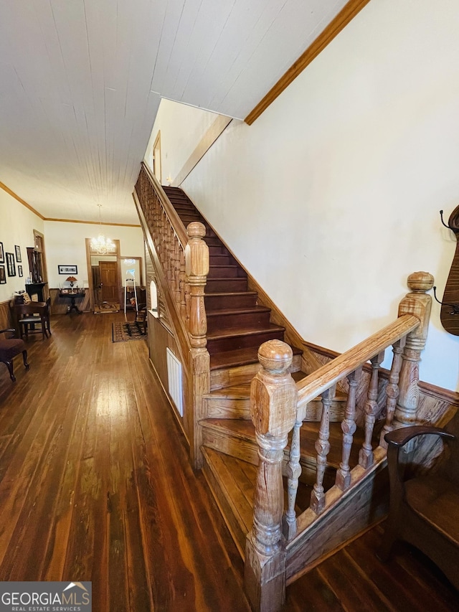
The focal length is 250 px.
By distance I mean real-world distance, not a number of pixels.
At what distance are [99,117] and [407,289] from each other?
3299 mm

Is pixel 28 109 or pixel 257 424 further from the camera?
pixel 28 109

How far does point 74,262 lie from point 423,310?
9673 millimetres

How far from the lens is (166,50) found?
70.0 inches

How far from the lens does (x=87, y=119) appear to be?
106 inches

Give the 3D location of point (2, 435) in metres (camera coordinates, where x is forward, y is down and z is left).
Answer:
(2.15, 1.11, 1.95)

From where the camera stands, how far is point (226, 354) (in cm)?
208

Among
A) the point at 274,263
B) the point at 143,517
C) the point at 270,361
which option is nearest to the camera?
the point at 270,361

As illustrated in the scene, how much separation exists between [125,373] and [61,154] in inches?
127

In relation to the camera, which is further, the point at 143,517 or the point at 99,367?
the point at 99,367

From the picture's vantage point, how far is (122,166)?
4.03 meters

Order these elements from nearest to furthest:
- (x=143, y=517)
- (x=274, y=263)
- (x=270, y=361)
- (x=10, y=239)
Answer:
(x=270, y=361), (x=143, y=517), (x=274, y=263), (x=10, y=239)

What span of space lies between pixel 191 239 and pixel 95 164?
11.6 ft

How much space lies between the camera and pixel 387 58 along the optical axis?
1.36 metres

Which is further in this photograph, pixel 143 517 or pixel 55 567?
pixel 143 517

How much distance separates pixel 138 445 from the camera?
6.73 ft

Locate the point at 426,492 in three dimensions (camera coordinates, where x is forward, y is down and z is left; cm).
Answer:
(110, 81, -86)

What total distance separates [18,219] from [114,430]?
6039 millimetres

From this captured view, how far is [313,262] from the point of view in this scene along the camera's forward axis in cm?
195

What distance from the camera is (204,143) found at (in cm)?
379

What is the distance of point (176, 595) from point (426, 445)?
139 cm

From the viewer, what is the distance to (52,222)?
26.5ft

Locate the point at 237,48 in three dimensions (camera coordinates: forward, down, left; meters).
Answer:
(1.76, -1.81, -0.06)
